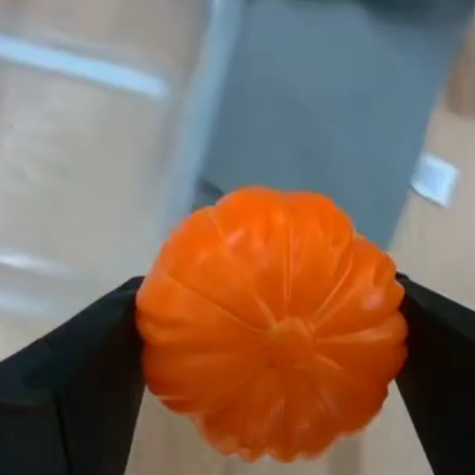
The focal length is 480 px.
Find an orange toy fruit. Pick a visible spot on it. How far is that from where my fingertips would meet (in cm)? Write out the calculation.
Where the fingertips would meet: pixel (263, 299), depth ~ 11.0 cm
Orange toy fruit: pixel (271, 327), depth ~ 7.7 cm
Forward = object depth - fingertip depth = 7.7 - 11.0 = -3.3 cm
Right of the fingertips ~ -0.2 cm
Down from the fingertips ~ -0.1 cm
Distance = sqrt(forward**2 + right**2 + down**2) = sqrt((-3.3)**2 + (-0.2)**2 + (-0.1)**2) = 3.3 cm
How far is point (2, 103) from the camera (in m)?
0.231
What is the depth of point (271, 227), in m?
0.081
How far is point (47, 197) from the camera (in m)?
0.221
